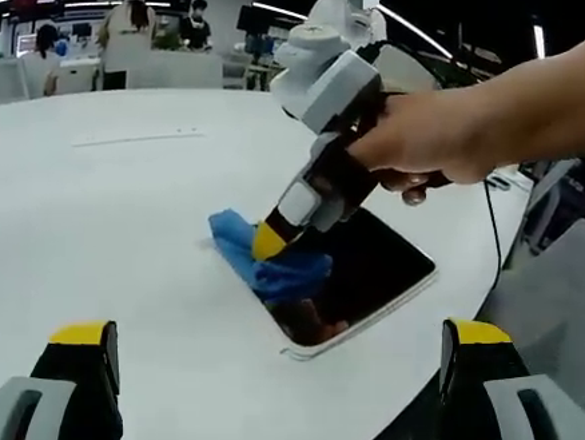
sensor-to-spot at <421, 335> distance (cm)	25.5
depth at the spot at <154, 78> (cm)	110.3
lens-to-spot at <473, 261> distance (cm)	40.1
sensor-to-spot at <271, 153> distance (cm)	60.7
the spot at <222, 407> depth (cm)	16.2
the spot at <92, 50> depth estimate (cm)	291.2
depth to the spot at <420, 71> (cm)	141.2
